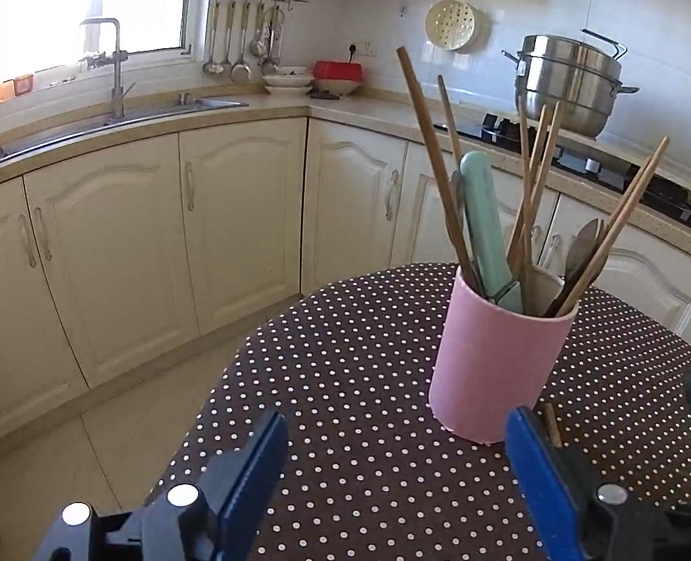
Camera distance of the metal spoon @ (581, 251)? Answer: Roughly 21.7 centimeters.
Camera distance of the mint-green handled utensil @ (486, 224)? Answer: Roughly 23.1 centimeters.
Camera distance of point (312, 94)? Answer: Roughly 151.3 centimeters.
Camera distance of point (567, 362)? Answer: Roughly 32.9 centimeters.
